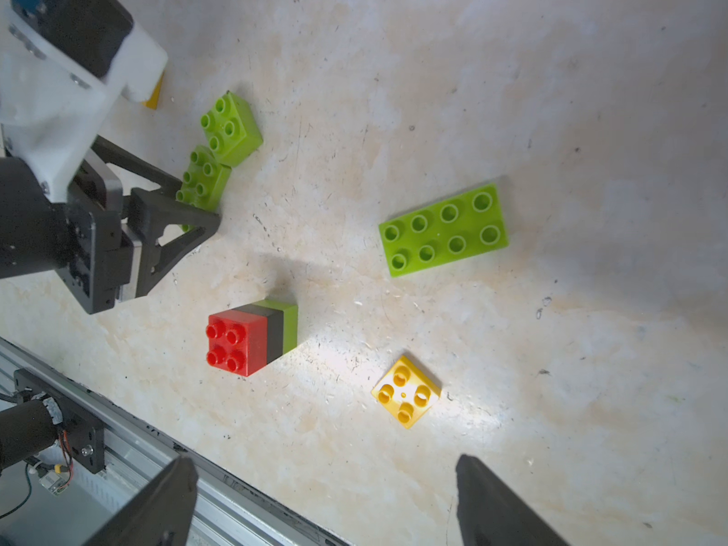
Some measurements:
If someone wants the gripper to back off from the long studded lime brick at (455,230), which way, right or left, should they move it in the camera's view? left
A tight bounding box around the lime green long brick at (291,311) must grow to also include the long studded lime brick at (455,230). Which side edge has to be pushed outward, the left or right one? right
